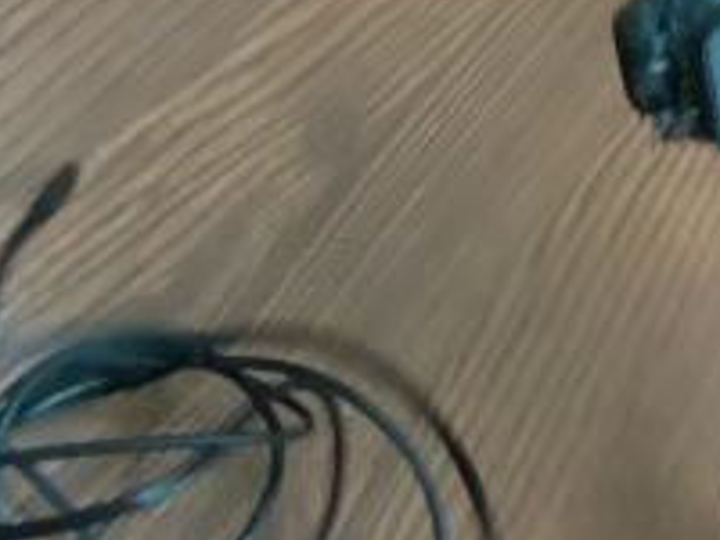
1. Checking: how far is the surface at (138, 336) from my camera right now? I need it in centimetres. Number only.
43
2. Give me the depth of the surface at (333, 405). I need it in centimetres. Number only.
47
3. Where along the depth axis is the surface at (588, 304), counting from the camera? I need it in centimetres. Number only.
57
